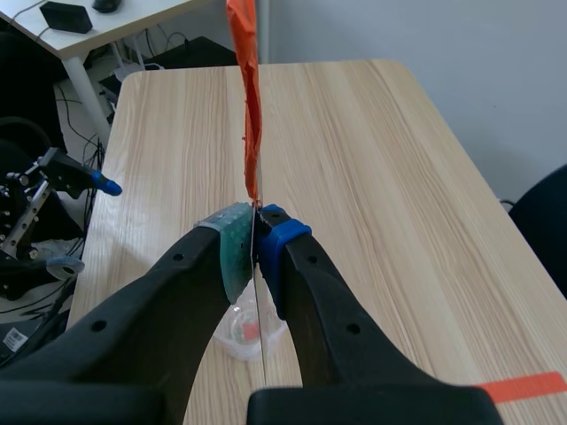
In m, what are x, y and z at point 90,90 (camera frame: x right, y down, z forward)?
(-0.488, -0.295, 0.843)

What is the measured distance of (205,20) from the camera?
134.6 centimetres

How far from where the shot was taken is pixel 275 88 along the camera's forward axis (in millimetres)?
696

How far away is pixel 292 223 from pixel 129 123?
60.4 centimetres

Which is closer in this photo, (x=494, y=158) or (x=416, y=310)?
(x=416, y=310)

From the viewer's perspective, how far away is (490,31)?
804 millimetres

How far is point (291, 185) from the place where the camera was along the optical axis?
537mm

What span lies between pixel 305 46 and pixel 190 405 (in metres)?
1.233

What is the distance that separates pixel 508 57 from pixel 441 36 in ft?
0.568

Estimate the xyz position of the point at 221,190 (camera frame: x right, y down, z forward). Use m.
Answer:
(-0.103, -0.030, 0.525)

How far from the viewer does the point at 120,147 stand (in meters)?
0.576

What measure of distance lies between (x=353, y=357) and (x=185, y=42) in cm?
147.4

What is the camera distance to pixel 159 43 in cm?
154.1

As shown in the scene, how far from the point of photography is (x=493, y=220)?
0.507 m

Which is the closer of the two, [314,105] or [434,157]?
[434,157]

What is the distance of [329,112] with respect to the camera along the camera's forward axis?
656mm

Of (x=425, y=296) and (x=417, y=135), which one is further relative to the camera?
(x=417, y=135)

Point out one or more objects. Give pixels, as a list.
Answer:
- plate (261,328)
- orange tag (249,88)
- empty beaker (235,330)
